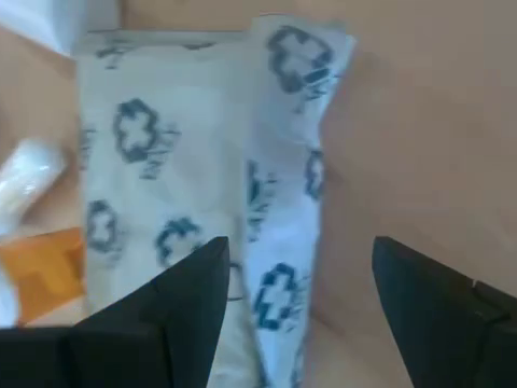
1. How big is the sideways gap from the hand to the white cap at (7, 286), and which way?
5.1 inches left.
2. In which lateral direction, left or right, does the white roll at (19, 184) sit relative to the gripper?
Left.
3. Advance the TCP 3 inches along its approach direction: would it remain short of the white roll at (19, 184)? Return a boolean.
True
4. From the fingertips, how far forward (along the gripper axis) is the white cap at (7, 286)?
1.3 inches.
5. Give the up/down error between the gripper's forward axis and the white cap at (7, 286), measured in the wrist camera view.
1.5 inches down.
